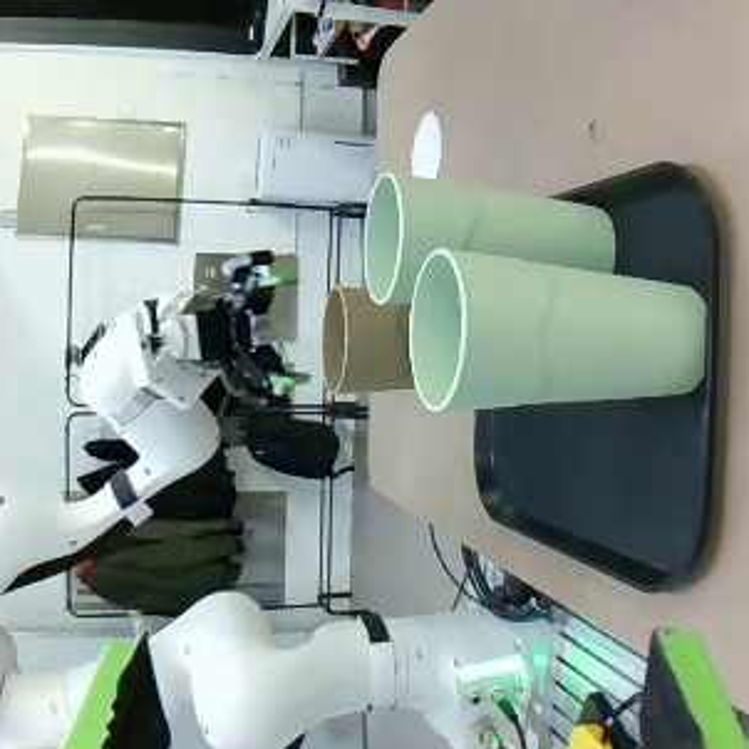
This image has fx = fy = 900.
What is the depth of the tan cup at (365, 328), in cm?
68.2
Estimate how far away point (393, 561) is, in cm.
395.1
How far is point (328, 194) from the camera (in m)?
4.277
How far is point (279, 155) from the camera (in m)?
4.210
